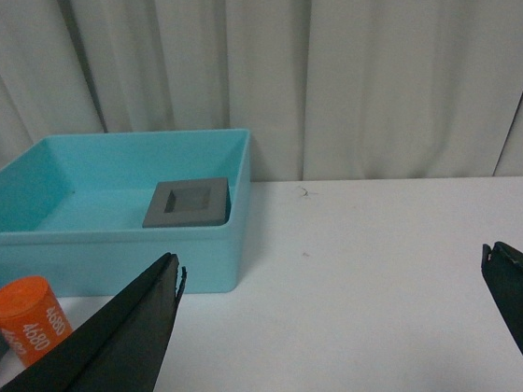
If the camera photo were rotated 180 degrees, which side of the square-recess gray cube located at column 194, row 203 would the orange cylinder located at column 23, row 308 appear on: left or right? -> Right
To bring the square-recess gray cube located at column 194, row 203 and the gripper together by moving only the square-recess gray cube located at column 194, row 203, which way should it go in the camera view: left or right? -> Right
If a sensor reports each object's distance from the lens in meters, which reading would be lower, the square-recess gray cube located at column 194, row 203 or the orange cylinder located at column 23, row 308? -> The orange cylinder
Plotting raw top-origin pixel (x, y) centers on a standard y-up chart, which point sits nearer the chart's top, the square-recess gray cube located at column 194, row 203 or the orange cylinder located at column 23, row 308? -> The orange cylinder
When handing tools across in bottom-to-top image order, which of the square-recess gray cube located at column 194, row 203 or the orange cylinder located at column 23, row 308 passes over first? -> The orange cylinder
